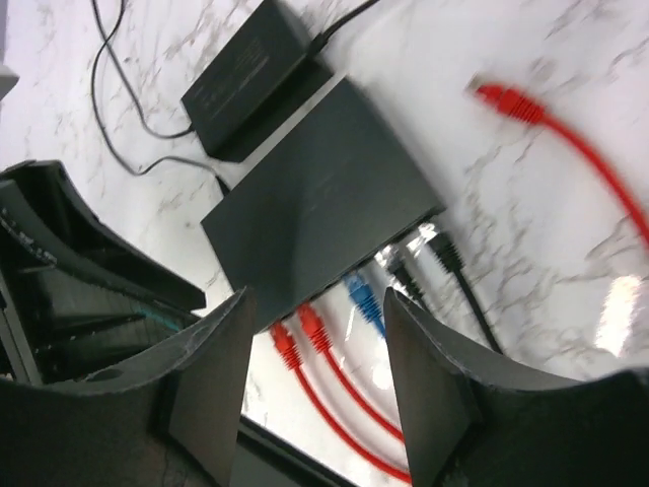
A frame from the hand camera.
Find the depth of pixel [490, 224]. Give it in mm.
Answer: 224 millimetres
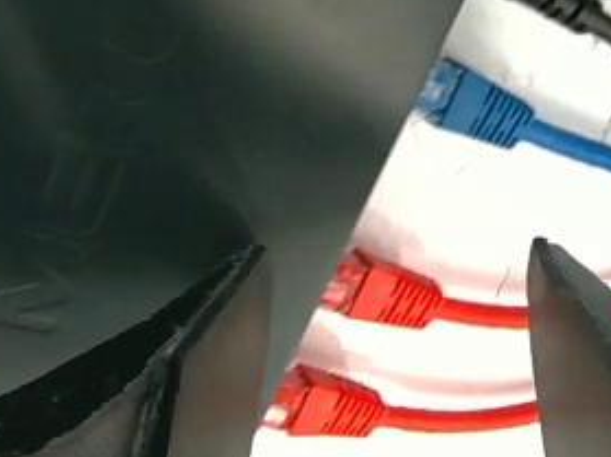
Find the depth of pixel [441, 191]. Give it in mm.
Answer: 194 millimetres
